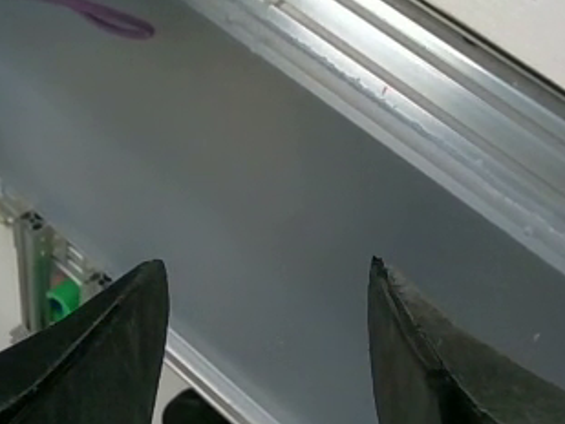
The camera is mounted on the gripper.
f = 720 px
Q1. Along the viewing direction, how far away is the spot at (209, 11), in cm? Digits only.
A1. 50.4

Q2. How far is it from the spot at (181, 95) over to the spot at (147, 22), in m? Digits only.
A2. 0.063

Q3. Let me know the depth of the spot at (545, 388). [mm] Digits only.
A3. 84

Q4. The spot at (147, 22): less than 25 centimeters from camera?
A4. No

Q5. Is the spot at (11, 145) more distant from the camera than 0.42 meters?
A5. Yes

